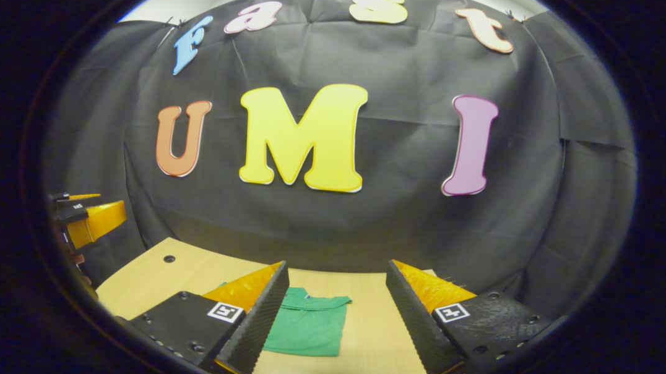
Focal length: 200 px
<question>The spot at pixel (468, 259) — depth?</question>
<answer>about 21.1 inches</answer>
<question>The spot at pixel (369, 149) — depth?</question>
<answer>about 18.8 inches</answer>
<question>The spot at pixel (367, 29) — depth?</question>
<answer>about 16.6 inches</answer>
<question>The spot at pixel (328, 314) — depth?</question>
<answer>about 17.0 inches</answer>
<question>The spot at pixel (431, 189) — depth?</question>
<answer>about 18.9 inches</answer>
